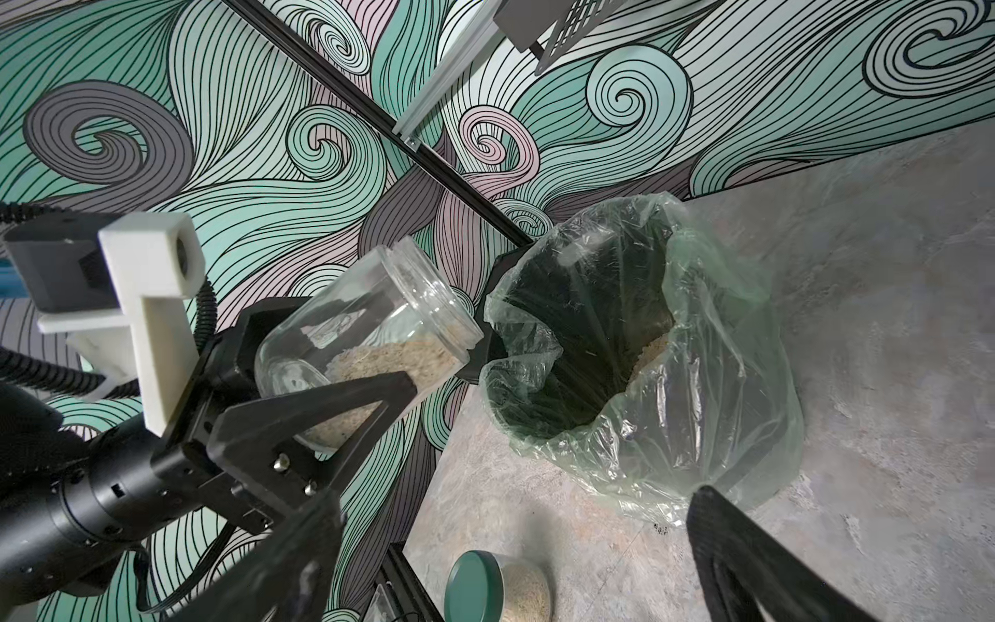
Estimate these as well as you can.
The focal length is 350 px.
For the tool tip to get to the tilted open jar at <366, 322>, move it 73 mm to the left, 2 mm up and 92 mm forward.
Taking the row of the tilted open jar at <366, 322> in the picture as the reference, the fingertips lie below it.
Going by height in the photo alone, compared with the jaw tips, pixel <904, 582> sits lower.
